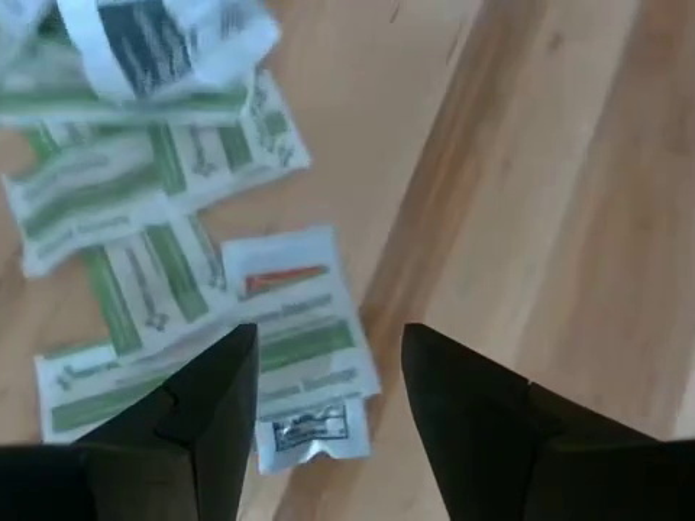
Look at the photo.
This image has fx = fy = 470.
Q1. Need depth of the white-and-green packet at x=296, y=336 from the camera.
A1. Roughly 127 mm

Q2. If I wanted my jaws lined up with the white-and-green packet at x=296, y=336, how far would I slide sideways?
A2. Left 10 mm

